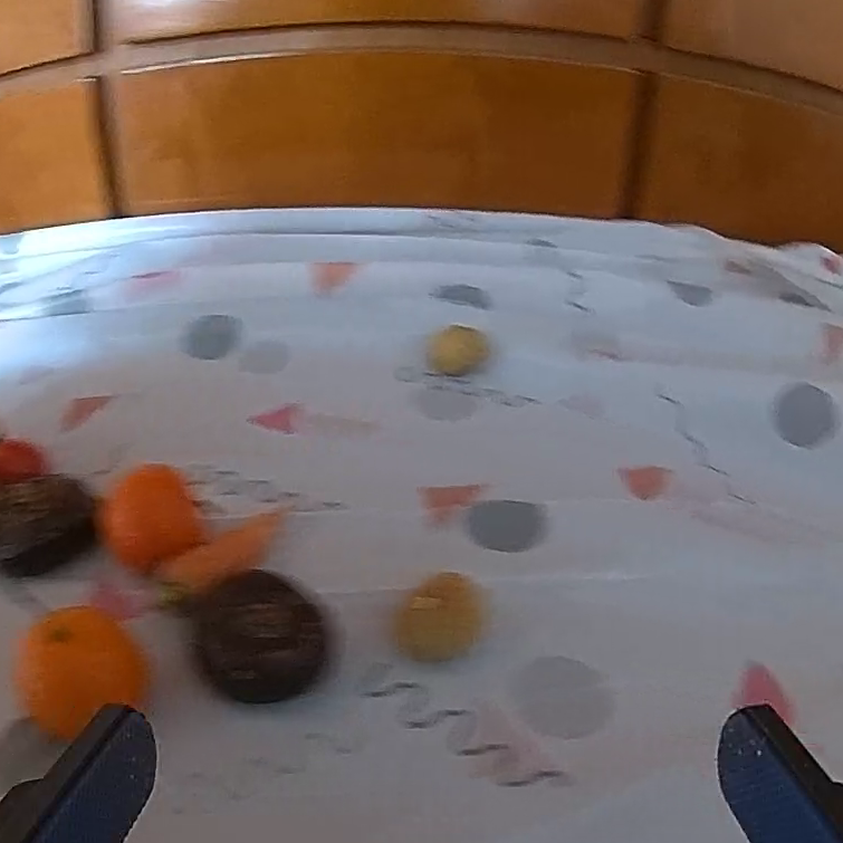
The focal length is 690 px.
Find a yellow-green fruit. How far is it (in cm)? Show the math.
Pixel: (440, 620)
Opposite edges: (394, 617), (486, 617)
Apparent size = 486 - 394 = 92 px
Physical size ≈ 2.6 cm
Distance = focal length × physical size / apparent size = 690 × 2.6 / 92 = 19.5 cm
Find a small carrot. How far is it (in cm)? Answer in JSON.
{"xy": [236, 549], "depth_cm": 20.9}
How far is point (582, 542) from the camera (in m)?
0.239
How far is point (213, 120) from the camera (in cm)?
40.4
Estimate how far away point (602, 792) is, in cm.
16.5
